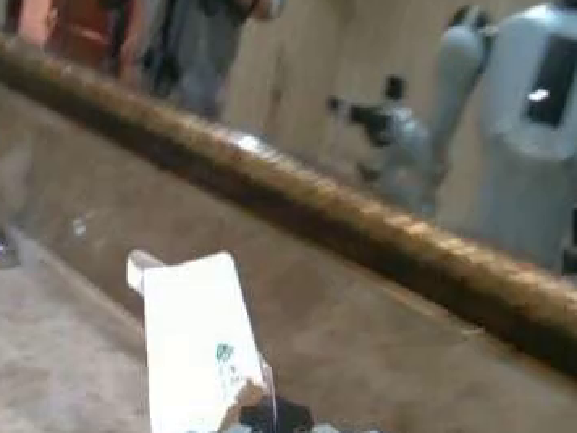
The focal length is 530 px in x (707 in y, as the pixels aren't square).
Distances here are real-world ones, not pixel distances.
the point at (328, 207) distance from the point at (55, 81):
36 cm
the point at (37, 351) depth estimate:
46 cm
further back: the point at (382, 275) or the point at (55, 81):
the point at (55, 81)
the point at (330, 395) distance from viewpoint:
45 cm
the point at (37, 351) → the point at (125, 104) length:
21 cm
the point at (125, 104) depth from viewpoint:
54 cm
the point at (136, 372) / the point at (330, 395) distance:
18 cm
